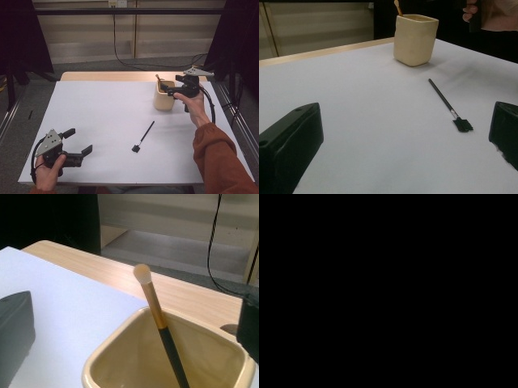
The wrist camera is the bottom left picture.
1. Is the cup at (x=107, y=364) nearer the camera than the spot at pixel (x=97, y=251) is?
Yes.
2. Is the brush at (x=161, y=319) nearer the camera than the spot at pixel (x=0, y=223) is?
Yes.
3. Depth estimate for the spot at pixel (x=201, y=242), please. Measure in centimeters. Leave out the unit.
166
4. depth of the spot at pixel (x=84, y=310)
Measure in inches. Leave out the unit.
13
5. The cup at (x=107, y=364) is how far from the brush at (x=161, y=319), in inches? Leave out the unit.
2
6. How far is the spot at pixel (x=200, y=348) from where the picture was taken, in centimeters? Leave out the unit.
16
